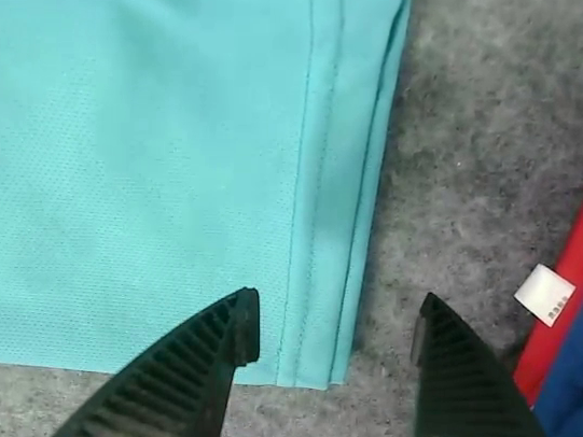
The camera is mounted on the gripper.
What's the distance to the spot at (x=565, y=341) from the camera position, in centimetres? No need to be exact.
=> approx. 12 centimetres
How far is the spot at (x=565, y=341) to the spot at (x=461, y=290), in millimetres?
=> approx. 47 millimetres
